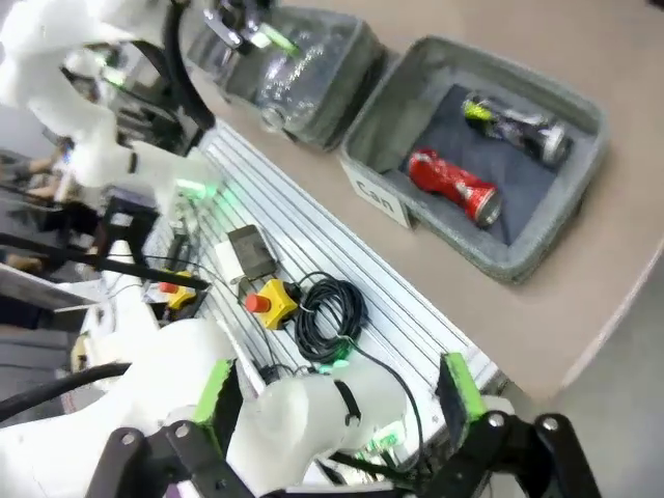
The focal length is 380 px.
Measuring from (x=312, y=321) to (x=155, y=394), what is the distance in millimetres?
435

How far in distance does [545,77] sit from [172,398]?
51.8 cm

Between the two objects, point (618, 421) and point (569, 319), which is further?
point (618, 421)

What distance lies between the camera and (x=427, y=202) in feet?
1.61

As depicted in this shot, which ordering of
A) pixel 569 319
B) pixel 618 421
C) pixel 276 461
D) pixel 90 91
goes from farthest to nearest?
pixel 90 91 > pixel 618 421 > pixel 569 319 > pixel 276 461

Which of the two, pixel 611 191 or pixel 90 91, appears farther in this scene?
pixel 90 91

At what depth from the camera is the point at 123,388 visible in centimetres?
30.7

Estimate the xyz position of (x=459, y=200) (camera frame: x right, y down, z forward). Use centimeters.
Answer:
(15.3, -6.7, 43.5)

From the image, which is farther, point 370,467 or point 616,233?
point 370,467

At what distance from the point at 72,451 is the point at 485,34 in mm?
732

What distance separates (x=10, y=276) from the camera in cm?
69.7

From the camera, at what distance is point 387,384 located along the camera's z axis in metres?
0.57

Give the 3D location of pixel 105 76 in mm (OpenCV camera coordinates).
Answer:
(-1328, -1051, 1739)

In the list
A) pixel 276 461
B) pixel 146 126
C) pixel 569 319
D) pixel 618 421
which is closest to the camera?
pixel 276 461

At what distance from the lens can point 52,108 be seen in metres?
0.64

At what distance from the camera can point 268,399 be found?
40.8cm

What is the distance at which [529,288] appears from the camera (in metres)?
0.41

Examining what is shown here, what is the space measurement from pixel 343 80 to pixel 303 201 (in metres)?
0.34

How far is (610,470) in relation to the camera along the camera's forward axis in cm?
84.5

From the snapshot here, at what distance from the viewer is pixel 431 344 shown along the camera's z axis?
1.959 feet

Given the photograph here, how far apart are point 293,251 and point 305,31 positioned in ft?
1.53

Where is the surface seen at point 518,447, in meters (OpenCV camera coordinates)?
(0.052, 0.054, 0.088)

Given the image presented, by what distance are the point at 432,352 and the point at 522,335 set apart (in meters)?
0.21
